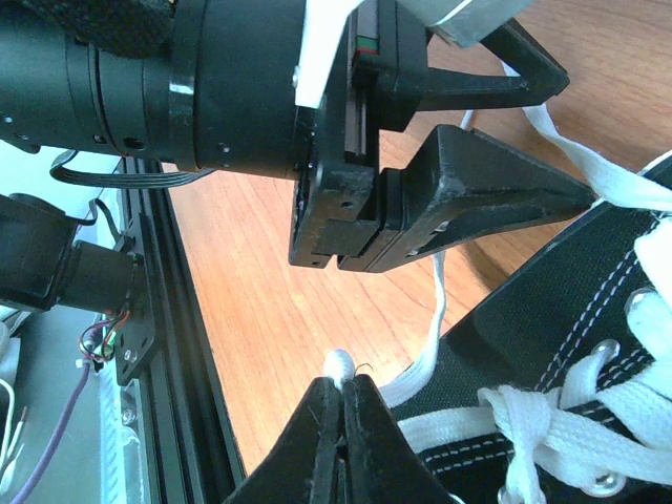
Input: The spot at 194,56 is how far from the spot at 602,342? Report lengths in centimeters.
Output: approximately 13.2 cm
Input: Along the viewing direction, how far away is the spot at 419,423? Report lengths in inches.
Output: approximately 4.1 in
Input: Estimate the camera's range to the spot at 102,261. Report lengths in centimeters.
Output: approximately 37.2 cm
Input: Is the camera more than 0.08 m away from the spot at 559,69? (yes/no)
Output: yes
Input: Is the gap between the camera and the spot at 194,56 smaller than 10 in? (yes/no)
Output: yes
